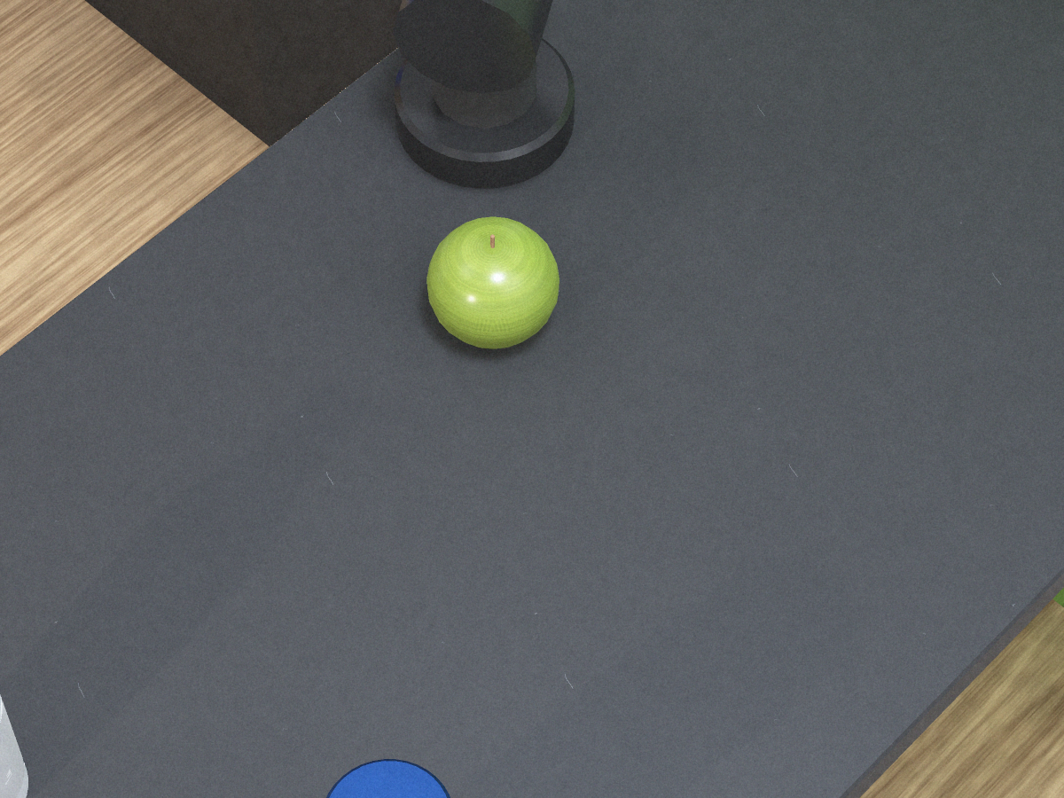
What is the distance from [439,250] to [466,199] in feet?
0.338

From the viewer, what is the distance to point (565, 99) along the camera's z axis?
5.588 feet

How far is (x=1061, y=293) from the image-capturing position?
5.463 ft

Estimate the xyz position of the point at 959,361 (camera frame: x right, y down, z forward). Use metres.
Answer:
(0.261, -0.023, 1.637)

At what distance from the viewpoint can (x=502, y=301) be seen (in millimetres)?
1585

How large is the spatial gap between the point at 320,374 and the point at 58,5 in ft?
4.555

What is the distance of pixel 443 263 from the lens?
1.598 metres

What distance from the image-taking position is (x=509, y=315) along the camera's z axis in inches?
62.59

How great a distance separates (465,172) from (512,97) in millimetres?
57

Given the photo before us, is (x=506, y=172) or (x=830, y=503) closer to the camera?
(x=830, y=503)

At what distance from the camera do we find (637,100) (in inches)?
68.83

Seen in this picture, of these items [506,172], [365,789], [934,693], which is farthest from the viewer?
[506,172]

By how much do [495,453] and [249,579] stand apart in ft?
0.542

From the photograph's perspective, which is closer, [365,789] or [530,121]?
[365,789]

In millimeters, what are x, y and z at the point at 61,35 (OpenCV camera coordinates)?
(-503, -389, 2876)

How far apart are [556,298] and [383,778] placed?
0.383 m

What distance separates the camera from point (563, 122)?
1697mm

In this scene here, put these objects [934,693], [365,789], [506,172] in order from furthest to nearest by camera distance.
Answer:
1. [506,172]
2. [934,693]
3. [365,789]

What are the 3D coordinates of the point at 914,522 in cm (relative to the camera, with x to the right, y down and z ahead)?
(22.4, 7.2, 157.4)

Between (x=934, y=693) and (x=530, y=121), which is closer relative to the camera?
(x=934, y=693)

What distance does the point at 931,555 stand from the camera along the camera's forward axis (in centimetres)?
156.2

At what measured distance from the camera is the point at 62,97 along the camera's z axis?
283.0 cm

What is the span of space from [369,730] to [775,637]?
237 millimetres
